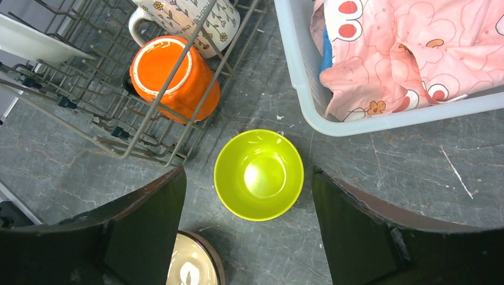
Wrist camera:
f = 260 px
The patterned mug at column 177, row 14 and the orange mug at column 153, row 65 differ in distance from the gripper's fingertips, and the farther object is the patterned mug.
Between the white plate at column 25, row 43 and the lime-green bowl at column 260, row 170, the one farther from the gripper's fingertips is the white plate.
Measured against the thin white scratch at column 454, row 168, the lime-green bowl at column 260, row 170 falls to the left in the image.
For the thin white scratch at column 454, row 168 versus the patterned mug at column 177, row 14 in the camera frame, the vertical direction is down.
